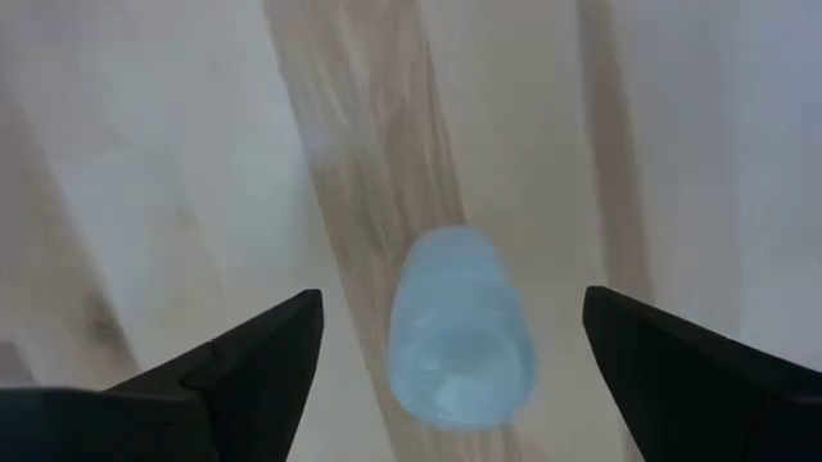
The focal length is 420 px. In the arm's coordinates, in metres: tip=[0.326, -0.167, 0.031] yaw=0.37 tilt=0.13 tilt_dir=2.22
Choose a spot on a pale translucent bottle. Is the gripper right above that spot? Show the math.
Pale translucent bottle: pixel (460, 354)
Going straight down, the gripper lands at: (453, 307)
Offset right in the image ≈ 0.000 m
Offset up in the image ≈ 0.000 m
Image right, in the arm's axes = (cos(yaw), sin(yaw)) = (cos(0.37), sin(0.37)) = (0.932, 0.362)
Image up, in the arm's axes = (-sin(yaw), cos(yaw)) = (-0.362, 0.932)
Move = offset right × image right + offset up × image up = 0.000 × (0.932, 0.362) + 0.000 × (-0.362, 0.932) = (0.000, 0.000) m
Target = tip + move = (0.326, -0.167) + (0.000, 0.000) = (0.326, -0.167) m
Distance to move = √(0.000² + 0.000²) = 0.000 m
Lined up (within 0.02 m)? 0.000 < 0.02, so yes
